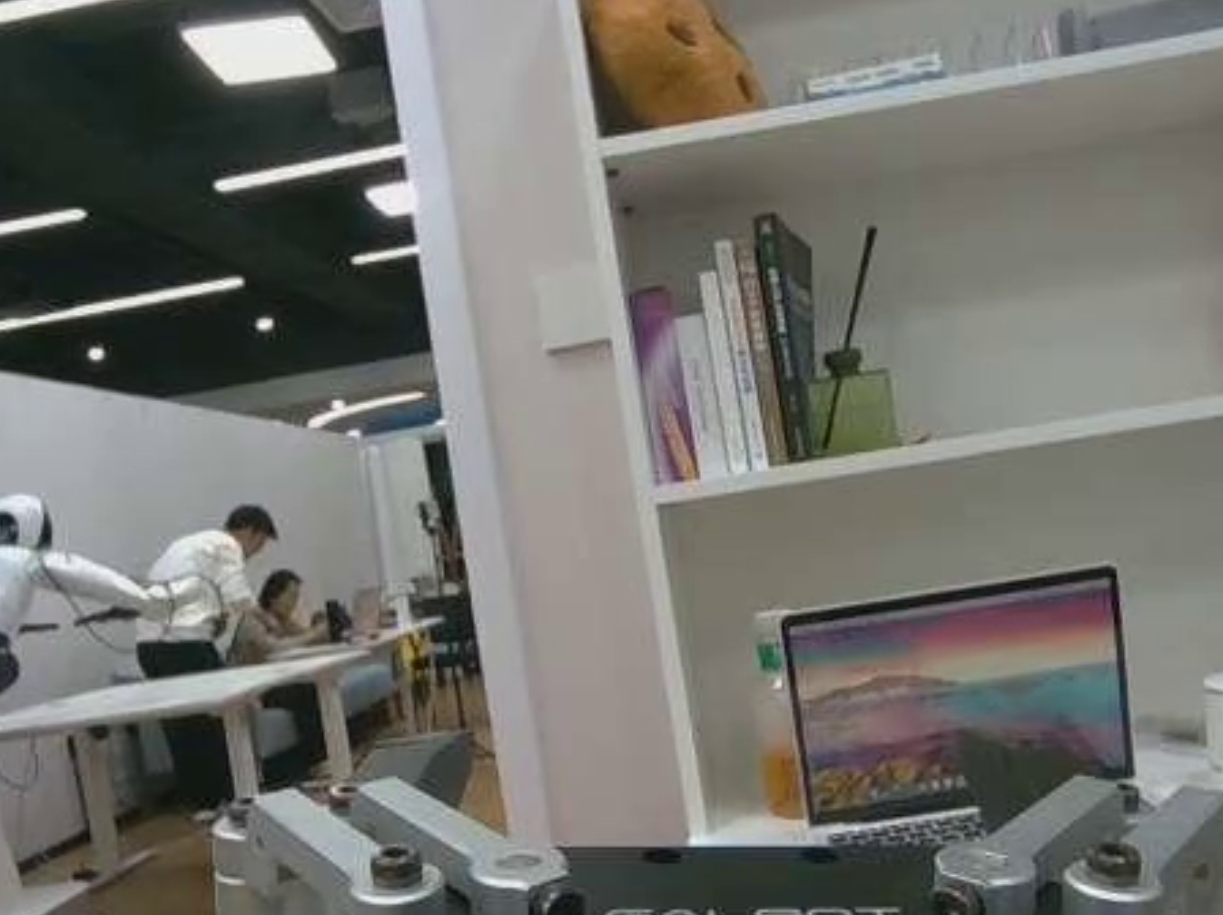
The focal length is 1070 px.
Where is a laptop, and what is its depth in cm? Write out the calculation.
Position in the image: (951, 703)
Endpoints: (797, 737), (1126, 689)
Apparent size = sqrt((1126 - 797)^2 + (737 - 689)^2) = 332 px
Actual size: about 29.7 cm
Distance = focal length * actual size / apparent size = 1070 * 29.7 / 332 = 95.7 cm
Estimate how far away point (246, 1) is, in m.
5.123
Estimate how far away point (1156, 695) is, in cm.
123.3
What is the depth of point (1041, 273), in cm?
124.5
